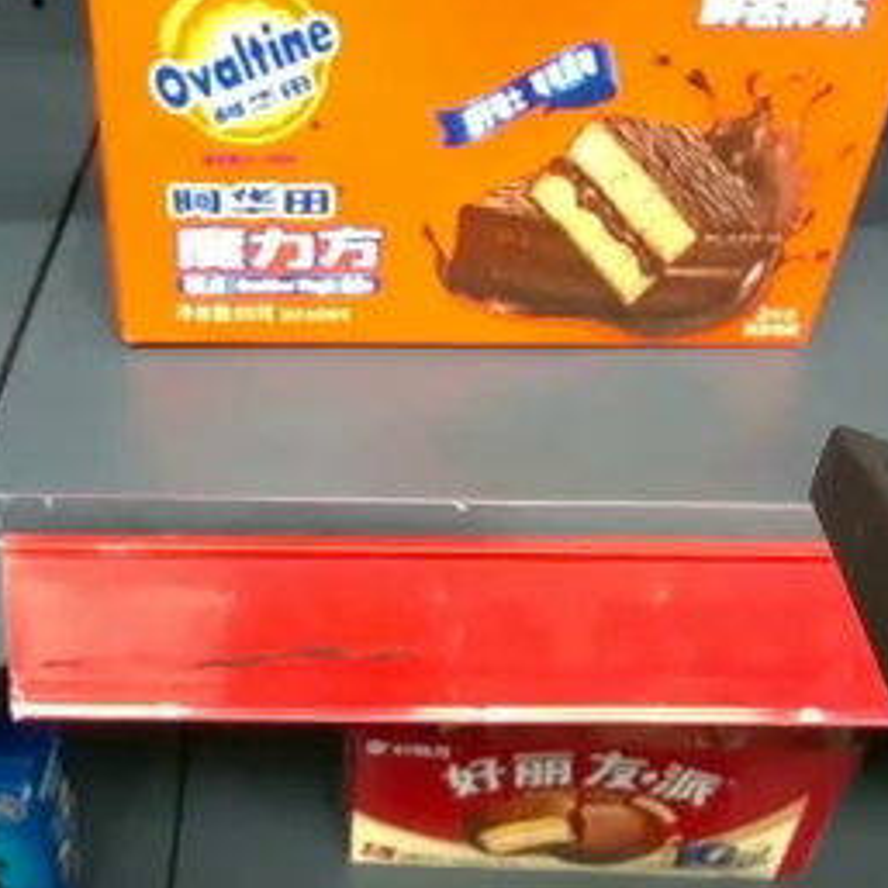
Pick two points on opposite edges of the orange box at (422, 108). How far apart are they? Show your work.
Physical size: about 18.3 cm
Opposite edges: (98, 108), (886, 108)
Size in pixels = 886 - 98 = 788 px
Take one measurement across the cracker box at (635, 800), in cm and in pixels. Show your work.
Physical size: about 25.9 cm
Opposite edges: (349, 795), (833, 805)
Size in pixels = sqrt((833 - 349)^2 + (805 - 795)^2) = 484 px
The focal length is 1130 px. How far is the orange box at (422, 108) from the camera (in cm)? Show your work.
Distance = focal length * physical size / size in pixels = 1130 * 18.3 / 788 = 26.2 cm
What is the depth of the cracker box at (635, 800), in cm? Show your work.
Distance = focal length * physical size / size in pixels = 1130 * 25.9 / 484 = 60.5 cm
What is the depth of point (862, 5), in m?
0.247
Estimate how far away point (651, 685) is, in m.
0.254
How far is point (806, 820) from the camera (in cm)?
60.9
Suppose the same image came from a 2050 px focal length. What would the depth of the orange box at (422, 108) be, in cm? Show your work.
Distance = focal length * physical size / size in pixels = 2050 * 18.3 / 788 = 47.6 cm
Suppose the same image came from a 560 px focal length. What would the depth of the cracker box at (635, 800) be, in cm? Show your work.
Distance = focal length * physical size / size in pixels = 560 * 25.9 / 484 = 30.0 cm
